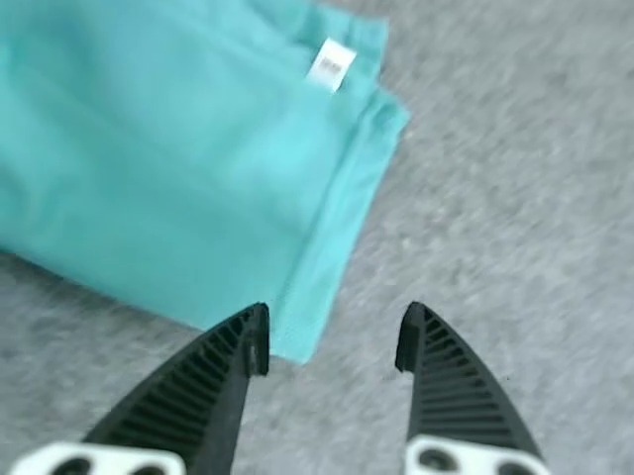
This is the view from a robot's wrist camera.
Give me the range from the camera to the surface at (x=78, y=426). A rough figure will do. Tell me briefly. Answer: In this image, the depth of the surface at (x=78, y=426) is roughly 7 inches.
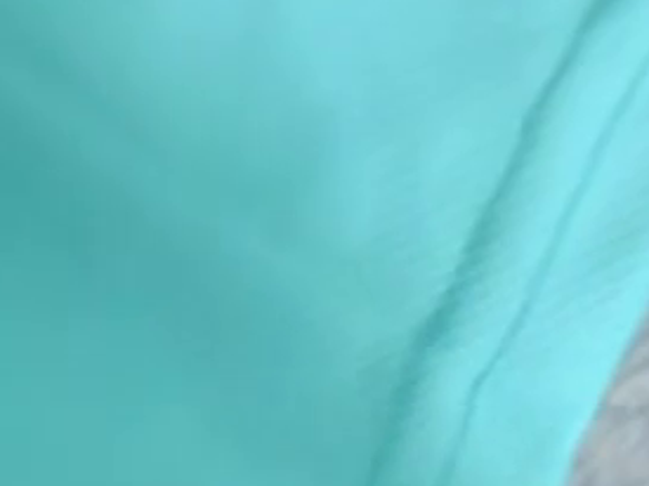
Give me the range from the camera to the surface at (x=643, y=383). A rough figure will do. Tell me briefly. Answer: In this image, the depth of the surface at (x=643, y=383) is roughly 5 inches.
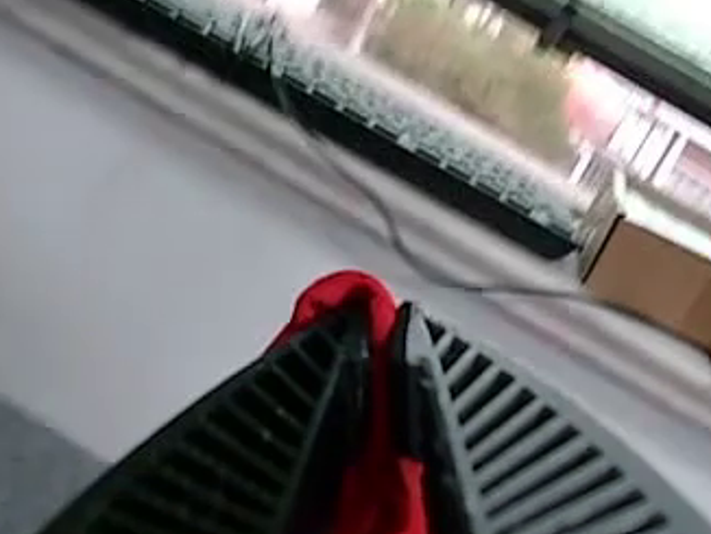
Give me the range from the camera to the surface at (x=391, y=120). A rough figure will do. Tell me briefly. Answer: In this image, the depth of the surface at (x=391, y=120) is roughly 22 inches.
